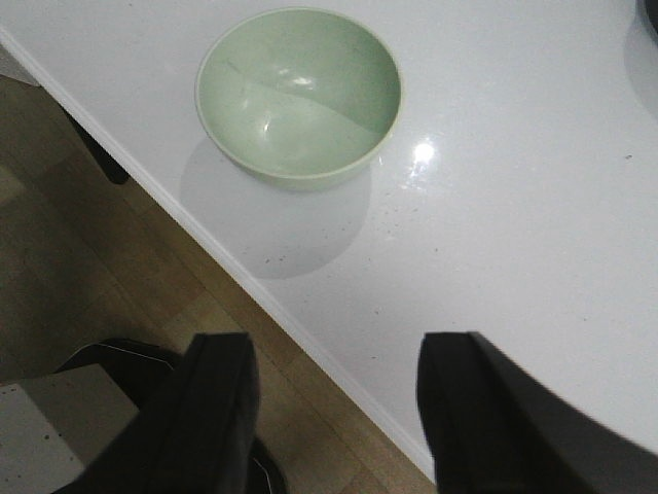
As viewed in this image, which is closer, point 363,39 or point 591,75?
point 363,39

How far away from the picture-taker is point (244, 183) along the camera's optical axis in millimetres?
366

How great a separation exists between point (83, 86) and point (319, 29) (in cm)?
19.0

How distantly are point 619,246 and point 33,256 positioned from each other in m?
1.182

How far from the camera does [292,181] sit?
0.981 feet

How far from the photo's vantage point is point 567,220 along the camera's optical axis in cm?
36.3

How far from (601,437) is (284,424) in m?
1.043

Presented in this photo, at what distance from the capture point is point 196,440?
0.257 ft

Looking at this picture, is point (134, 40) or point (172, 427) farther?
point (134, 40)

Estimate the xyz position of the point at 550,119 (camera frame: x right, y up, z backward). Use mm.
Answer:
(175, 89, -396)

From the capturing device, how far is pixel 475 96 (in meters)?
0.402

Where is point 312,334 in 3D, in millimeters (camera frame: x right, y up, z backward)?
(-9, -65, -329)

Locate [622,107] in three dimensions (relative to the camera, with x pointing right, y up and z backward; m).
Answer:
(0.234, 0.100, -0.402)

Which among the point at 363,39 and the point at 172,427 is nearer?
the point at 172,427

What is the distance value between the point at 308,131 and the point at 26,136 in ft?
3.839

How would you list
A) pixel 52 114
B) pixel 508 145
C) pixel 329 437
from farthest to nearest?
pixel 52 114, pixel 329 437, pixel 508 145

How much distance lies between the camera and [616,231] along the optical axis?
361 millimetres

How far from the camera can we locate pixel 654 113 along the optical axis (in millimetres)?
401

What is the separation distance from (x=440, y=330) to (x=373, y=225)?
0.084 m

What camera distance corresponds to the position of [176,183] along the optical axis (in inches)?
14.41

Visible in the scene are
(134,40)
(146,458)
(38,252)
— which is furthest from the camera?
(38,252)

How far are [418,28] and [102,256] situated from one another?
0.967m

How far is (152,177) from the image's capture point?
36.8 centimetres
